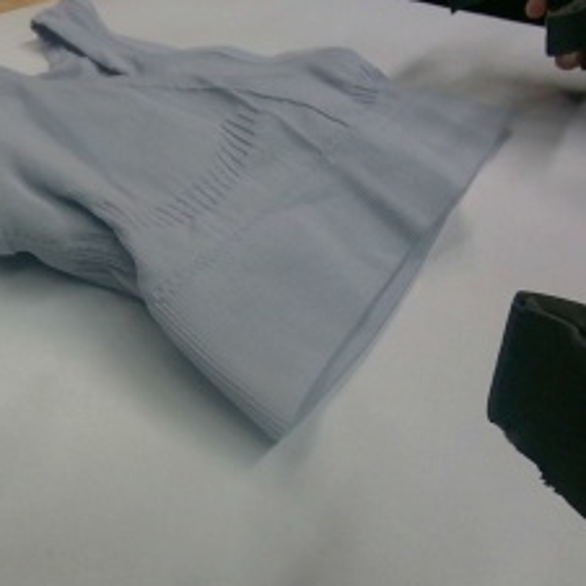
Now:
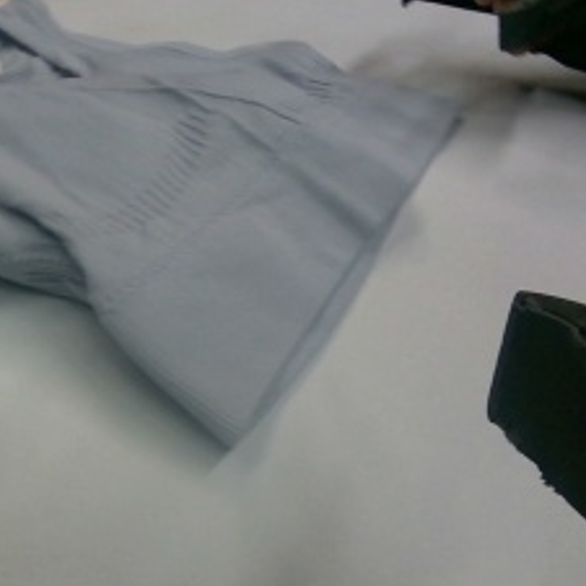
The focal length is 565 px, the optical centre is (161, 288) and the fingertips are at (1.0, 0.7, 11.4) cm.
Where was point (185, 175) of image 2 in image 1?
[233, 172]
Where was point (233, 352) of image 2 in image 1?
[280, 347]
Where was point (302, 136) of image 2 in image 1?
[350, 138]
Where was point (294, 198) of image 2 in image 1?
[342, 199]
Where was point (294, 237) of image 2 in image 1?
[341, 238]
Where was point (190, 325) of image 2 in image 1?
[238, 319]
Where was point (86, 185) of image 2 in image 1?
[136, 178]
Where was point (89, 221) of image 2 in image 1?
[139, 213]
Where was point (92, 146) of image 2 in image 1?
[141, 141]
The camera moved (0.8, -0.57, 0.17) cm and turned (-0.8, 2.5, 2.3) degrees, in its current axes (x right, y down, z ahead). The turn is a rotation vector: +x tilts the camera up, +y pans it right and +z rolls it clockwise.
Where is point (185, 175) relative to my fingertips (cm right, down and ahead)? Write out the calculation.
Same point in image 1: (233, 172)
Lens distortion: small
With the camera's turn undone = (233, 172) rotated by (0.8, -2.5, -2.3) degrees = (203, 162)
Shift in x = 203 - 185 = 18 px
Pixels from centre = 203 - 161 = 42 px
Depth = (focal length * move right - pixels from centre * move ahead) / shift = (565 * 0.8 - 42 * 0.17) / 18 = (452 - 7.14) / 18 = 444.86 / 18 = 24.7 cm
Right of the camera = (x - centre x) * depth / focal length = (185 - 161) * 24.7 / 565 = 1.0 cm
Down from the camera = (y - centre y) * depth / focal length = (175 - 288) * 24.7 / 565 = -4.9 cm
Offset = (right, down, depth) - fingertips = (1.0, -4.9, 24.7) - (1.0, 0.7, 11.4) = (0.0, -5.6, 13.3) cm
Is that point where the fingertips would close? no
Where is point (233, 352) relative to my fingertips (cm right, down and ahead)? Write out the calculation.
Same point in image 1: (280, 347)
Lens distortion: small
With the camera's turn undone = (280, 347) rotated by (0.8, -2.5, -2.3) degrees = (256, 334)
Shift in x = 256 - 233 = 23 px
Pixels from centre = 256 - 161 = 95 px
Depth = (focal length * move right - pixels from centre * move ahead) / shift = (565 * 0.8 - 95 * 0.17) / 23 = (452 - 16.15) / 23 = 435.85 / 23 = 18.9 cm
Right of the camera = (x - centre x) * depth / focal length = (233 - 161) * 18.9 / 565 = 2.4 cm
Down from the camera = (y - centre y) * depth / focal length = (352 - 288) * 18.9 / 565 = 2.1 cm
Offset = (right, down, depth) - fingertips = (2.4, 2.1, 18.9) - (1.0, 0.7, 11.4) = (1.4, 1.4, 7.5) cm
Is that point where the fingertips would close? no
